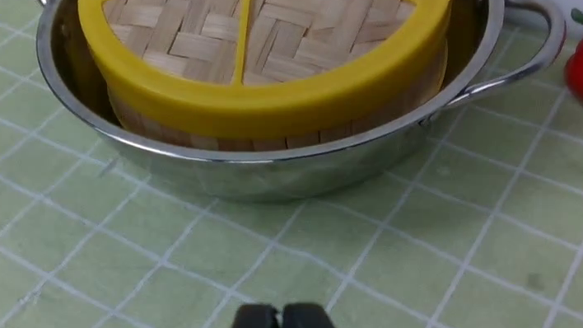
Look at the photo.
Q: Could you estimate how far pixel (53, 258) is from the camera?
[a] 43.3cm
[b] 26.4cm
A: a
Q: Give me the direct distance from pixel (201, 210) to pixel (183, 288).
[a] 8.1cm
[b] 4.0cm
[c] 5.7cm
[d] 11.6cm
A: c
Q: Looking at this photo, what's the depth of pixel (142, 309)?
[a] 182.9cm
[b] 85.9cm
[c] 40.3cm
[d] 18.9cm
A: c
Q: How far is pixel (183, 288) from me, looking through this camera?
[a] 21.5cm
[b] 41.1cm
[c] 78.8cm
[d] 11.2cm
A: b
